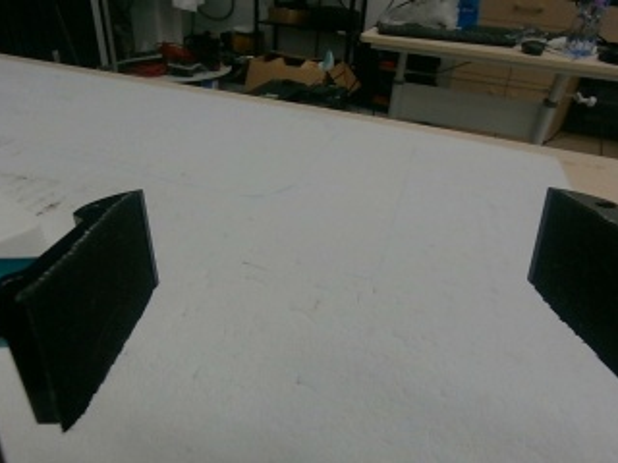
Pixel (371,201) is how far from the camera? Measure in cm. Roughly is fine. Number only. 28
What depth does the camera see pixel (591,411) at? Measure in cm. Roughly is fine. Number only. 15
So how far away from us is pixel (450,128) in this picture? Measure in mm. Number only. 1828
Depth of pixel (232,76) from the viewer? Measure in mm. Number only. 2845
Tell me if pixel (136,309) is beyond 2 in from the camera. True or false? true
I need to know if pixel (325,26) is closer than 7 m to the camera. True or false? true
